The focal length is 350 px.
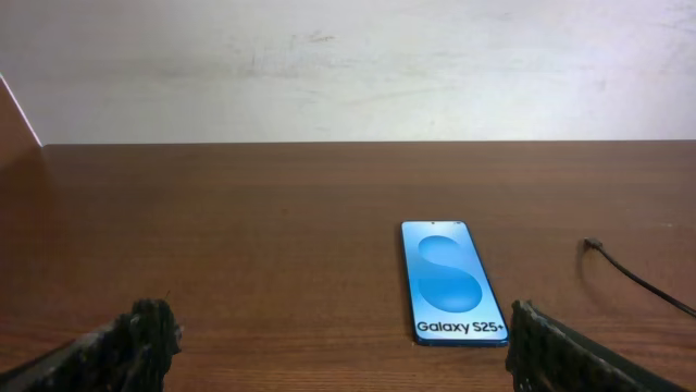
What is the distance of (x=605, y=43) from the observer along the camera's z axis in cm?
53.4

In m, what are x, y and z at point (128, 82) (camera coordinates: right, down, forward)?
(-0.362, -0.189, 0.577)

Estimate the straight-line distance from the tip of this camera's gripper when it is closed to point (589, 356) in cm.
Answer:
5.5

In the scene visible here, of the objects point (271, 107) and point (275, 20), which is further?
point (271, 107)

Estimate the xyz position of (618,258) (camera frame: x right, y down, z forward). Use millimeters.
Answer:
(278, 63, 360)

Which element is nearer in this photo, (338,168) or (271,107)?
(338,168)

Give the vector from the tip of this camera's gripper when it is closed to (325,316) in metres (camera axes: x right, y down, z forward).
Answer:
(-0.019, 0.070, 0.211)

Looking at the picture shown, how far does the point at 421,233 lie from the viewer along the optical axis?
1.279ft

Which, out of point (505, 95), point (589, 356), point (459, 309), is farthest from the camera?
point (505, 95)

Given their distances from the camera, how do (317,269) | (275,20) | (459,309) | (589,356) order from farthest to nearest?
(275,20), (317,269), (459,309), (589,356)

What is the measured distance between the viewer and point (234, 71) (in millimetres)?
566

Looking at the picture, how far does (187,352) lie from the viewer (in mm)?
278

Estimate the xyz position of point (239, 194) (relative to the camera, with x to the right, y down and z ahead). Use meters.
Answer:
(-0.148, -0.004, 0.482)

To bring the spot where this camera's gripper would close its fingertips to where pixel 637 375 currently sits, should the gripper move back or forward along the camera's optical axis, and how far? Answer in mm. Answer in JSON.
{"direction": "back", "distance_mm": 35}

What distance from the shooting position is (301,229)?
1.352ft

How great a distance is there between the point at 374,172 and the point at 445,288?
244mm

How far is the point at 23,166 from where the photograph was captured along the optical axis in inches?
22.26

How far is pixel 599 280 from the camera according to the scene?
0.336 meters

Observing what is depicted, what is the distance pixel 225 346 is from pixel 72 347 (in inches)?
9.31

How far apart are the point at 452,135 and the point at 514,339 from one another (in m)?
0.558

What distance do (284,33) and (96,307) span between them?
1.416 ft

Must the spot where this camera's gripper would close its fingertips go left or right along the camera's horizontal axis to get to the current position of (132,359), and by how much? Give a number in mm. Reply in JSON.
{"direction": "left", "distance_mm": 46}

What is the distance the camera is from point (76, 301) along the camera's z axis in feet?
1.062

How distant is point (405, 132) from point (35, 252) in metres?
0.527

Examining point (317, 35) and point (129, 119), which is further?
point (129, 119)

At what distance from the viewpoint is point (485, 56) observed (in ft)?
1.793

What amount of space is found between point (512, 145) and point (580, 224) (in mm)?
231
